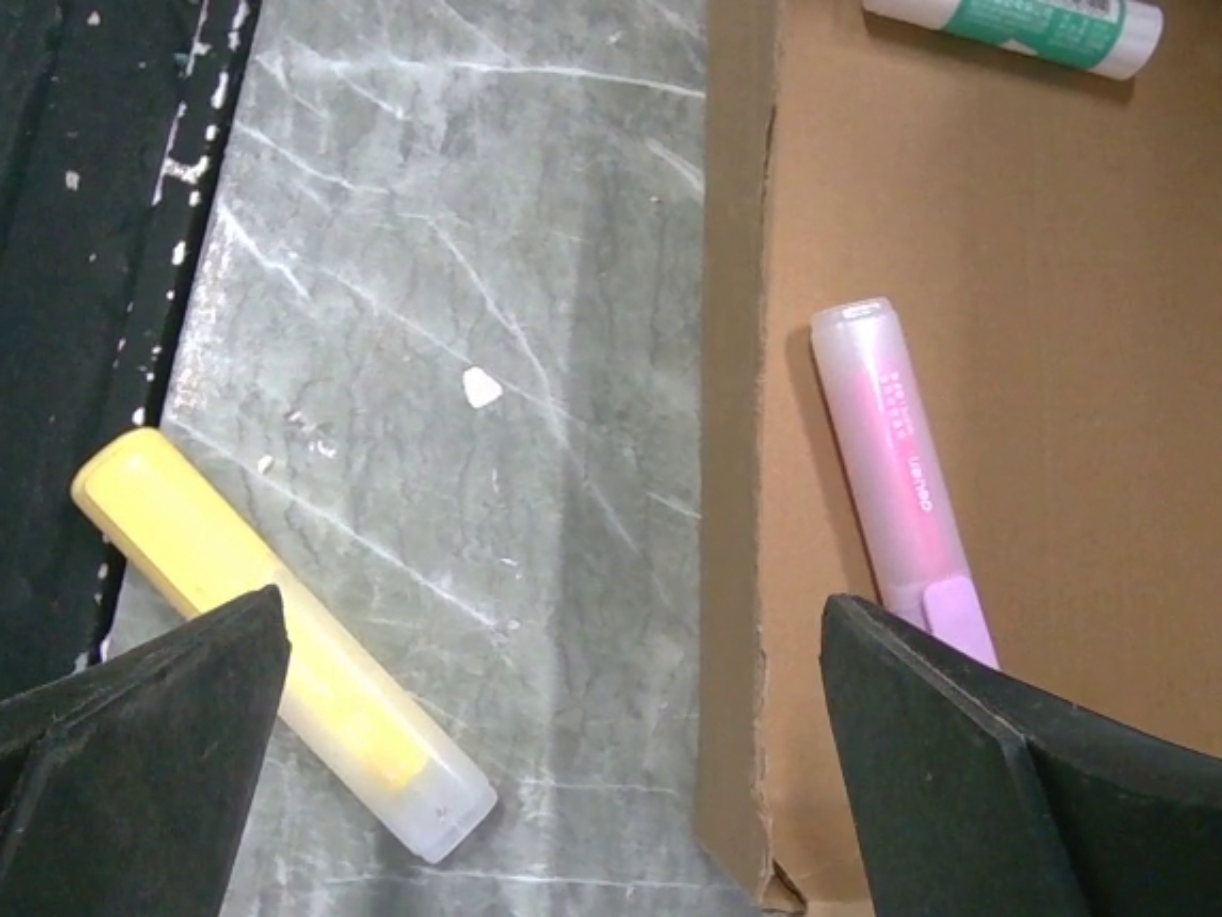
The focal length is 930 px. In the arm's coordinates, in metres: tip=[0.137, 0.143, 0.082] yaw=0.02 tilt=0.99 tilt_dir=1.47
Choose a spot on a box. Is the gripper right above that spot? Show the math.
Box: at (1165, 250)
Where the gripper would land: (509, 619)
Offset right in the picture ~ 0.190 m
Offset up in the picture ~ 0.107 m
Picture right, in the arm's axes = (cos(yaw), sin(yaw)) = (cos(0.02), sin(0.02)) = (1.000, 0.020)
Picture up, in the arm's axes = (-sin(yaw), cos(yaw)) = (-0.020, 1.000)
Move = offset right * picture right + offset up * picture up = 0.190 * (1.000, 0.020) + 0.107 * (-0.020, 1.000) = (0.188, 0.111) m
New position = tip + move = (0.137, 0.143) + (0.188, 0.111) = (0.325, 0.254) m
Length of the move = sqrt(0.188**2 + 0.111**2) = 0.218 m
Lined up (within 0.02 m)? 0.218 >= 0.02, so no
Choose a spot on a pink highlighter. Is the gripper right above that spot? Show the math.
Pink highlighter: at (856, 335)
Where the gripper would land: (509, 619)
Offset right in the picture ~ 0.085 m
Offset up in the picture ~ 0.071 m
Picture right, in the arm's axes = (cos(yaw), sin(yaw)) = (cos(0.02), sin(0.02)) = (1.000, 0.020)
Picture up, in the arm's axes = (-sin(yaw), cos(yaw)) = (-0.020, 1.000)
Move = offset right * picture right + offset up * picture up = 0.085 * (1.000, 0.020) + 0.071 * (-0.020, 1.000) = (0.084, 0.073) m
New position = tip + move = (0.137, 0.143) + (0.084, 0.073) = (0.221, 0.216) m
Length of the move = sqrt(0.084**2 + 0.073**2) = 0.111 m
Lined up (within 0.02 m)? 0.111 >= 0.02, so no
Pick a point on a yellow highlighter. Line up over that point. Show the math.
Yellow highlighter: at (141, 491)
Where the gripper would land: (509, 619)
Offset right in the picture ~ -0.081 m
Offset up in the picture ~ 0.028 m
Picture right, in the arm's axes = (cos(yaw), sin(yaw)) = (cos(0.02), sin(0.02)) = (1.000, 0.020)
Picture up, in the arm's axes = (-sin(yaw), cos(yaw)) = (-0.020, 1.000)
Move = offset right * picture right + offset up * picture up = -0.081 * (1.000, 0.020) + 0.028 * (-0.020, 1.000) = (-0.082, 0.026) m
New position = tip + move = (0.137, 0.143) + (-0.082, 0.026) = (0.055, 0.169) m
Length of the move = sqrt((-0.082)**2 + 0.026**2) = 0.086 m
Already lined up (within 0.02 m)? 0.086 >= 0.02, so no
